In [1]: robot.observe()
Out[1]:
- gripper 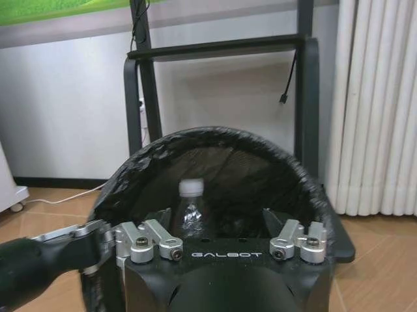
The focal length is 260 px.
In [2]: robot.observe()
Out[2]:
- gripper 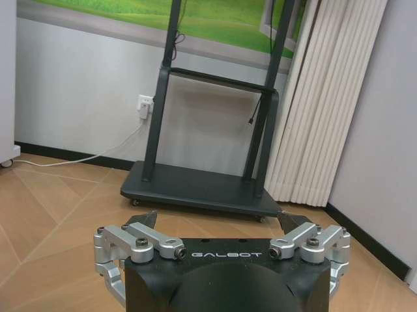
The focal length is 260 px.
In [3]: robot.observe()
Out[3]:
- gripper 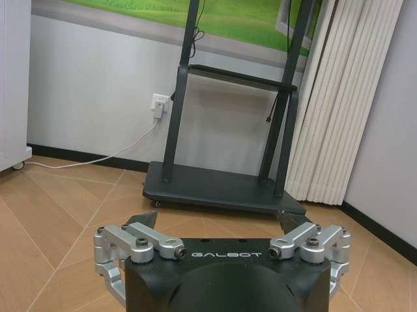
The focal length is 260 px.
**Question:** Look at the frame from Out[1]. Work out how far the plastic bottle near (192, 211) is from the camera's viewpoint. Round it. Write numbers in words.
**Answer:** thirty-one centimetres

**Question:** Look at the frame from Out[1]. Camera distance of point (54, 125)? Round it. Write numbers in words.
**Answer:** one hundred twenty centimetres

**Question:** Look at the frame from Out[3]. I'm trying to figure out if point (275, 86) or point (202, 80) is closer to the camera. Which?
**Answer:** point (275, 86)

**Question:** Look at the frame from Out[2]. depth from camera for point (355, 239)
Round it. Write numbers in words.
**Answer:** one hundred eighteen centimetres

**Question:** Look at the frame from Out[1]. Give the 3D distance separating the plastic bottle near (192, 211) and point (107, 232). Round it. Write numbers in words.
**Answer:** ten centimetres

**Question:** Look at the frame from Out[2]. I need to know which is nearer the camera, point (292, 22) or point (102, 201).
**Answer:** point (102, 201)

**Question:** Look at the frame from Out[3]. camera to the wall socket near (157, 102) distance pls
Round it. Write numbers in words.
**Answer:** one hundred thirty-one centimetres

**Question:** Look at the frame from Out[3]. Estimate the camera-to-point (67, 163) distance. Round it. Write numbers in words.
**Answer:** one hundred thirty-one centimetres

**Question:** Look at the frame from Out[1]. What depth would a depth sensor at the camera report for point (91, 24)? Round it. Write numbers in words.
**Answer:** one hundred centimetres

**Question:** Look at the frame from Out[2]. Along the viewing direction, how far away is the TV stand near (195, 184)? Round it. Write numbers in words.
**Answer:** one hundred twenty centimetres

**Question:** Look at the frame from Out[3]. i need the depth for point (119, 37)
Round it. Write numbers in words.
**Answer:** one hundred twenty-four centimetres

